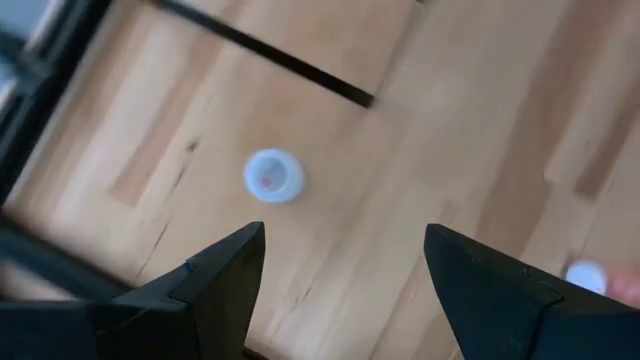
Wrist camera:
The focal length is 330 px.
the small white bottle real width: 4.7 centimeters
